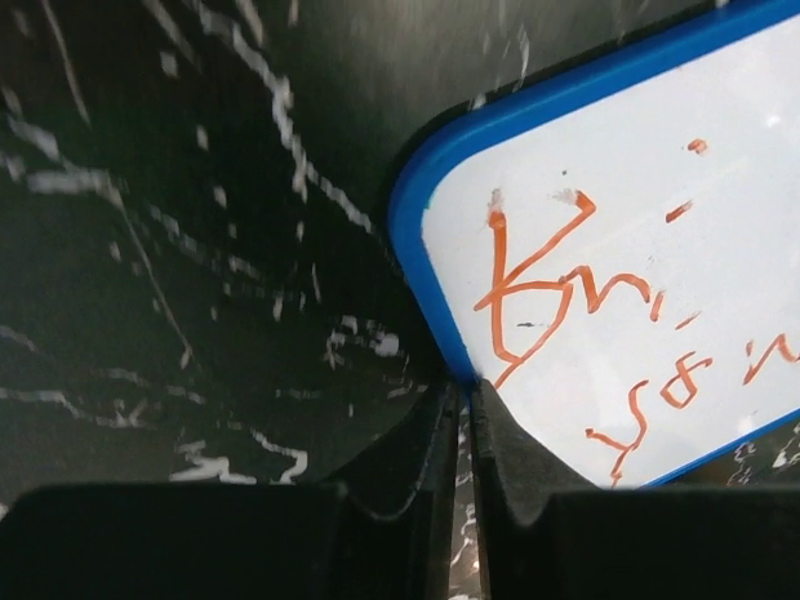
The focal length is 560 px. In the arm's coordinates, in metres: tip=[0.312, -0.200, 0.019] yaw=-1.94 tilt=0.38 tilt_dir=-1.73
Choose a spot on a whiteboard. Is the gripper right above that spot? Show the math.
Whiteboard: at (710, 226)
Where the gripper would land: (460, 379)
Offset right in the picture ≈ 0.067 m
Offset up in the picture ≈ 0.035 m
Picture right, in the arm's axes = (cos(yaw), sin(yaw)) = (cos(-1.94), sin(-1.94)) = (-0.361, -0.933)
Picture up, in the arm's axes = (-sin(yaw), cos(yaw)) = (0.933, -0.361)
Move = offset right · picture right + offset up · picture up = 0.067 · (-0.361, -0.933) + 0.035 · (0.933, -0.361) = (0.008, -0.075) m
Goal = tip + move = (0.312, -0.200) + (0.008, -0.075) = (0.320, -0.275) m
Distance to move = √(0.008² + (-0.075)²) = 0.075 m
Lined up (within 0.02 m)? 0.075 ≥ 0.02, so no
